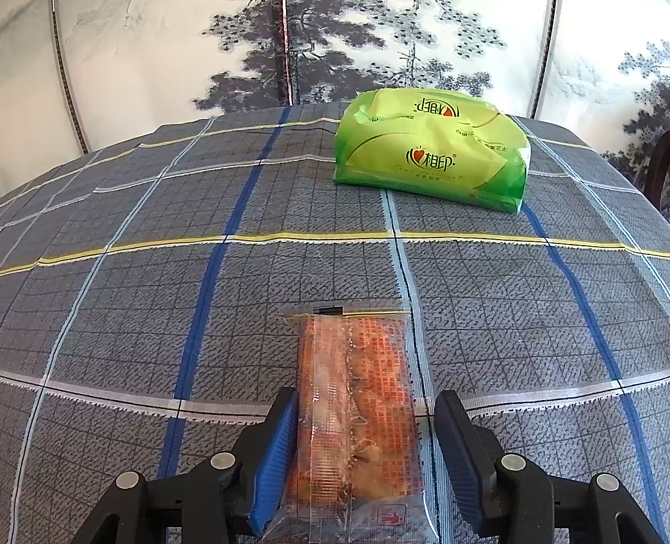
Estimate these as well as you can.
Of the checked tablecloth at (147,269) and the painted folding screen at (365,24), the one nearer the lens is the checked tablecloth.
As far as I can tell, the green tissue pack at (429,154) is 20.1 cm from the camera.
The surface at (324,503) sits 8.6 cm from the camera.
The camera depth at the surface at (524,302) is 15.5 cm.
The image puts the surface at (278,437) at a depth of 8.4 cm.
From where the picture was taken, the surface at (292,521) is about 8.4 cm away.
